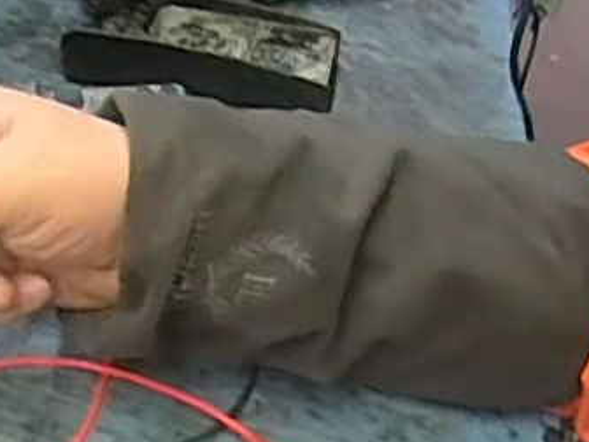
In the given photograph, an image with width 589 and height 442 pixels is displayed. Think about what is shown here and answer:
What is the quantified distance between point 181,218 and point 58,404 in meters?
0.126

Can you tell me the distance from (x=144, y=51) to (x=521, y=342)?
0.941ft

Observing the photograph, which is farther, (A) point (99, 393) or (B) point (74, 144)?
(A) point (99, 393)

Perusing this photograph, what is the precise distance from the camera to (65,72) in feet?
2.069

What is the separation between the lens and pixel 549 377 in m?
0.443

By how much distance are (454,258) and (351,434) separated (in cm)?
9.6

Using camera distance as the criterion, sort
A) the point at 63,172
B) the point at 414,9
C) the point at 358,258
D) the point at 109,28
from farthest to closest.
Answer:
the point at 414,9 → the point at 109,28 → the point at 358,258 → the point at 63,172

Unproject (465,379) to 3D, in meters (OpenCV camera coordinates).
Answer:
(0.071, 0.066, 0.442)

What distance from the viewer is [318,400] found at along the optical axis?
0.468 m

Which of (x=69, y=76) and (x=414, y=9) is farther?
(x=414, y=9)

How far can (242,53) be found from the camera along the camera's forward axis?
67.0 centimetres

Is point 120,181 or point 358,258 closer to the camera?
point 120,181

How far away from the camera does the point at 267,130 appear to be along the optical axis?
0.410 metres

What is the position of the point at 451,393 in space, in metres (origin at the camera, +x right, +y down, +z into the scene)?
(0.066, 0.073, 0.451)

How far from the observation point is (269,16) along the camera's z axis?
0.661 m

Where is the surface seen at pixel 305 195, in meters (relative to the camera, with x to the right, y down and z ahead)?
(0.004, -0.010, 0.400)

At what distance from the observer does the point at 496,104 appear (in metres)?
0.649

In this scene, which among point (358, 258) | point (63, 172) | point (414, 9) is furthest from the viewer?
point (414, 9)

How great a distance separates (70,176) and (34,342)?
134 mm

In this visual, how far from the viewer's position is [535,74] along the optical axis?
2148 mm

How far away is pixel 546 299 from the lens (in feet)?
1.404

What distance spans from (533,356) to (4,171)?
8.89 inches

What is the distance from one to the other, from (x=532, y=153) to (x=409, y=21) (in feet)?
0.894
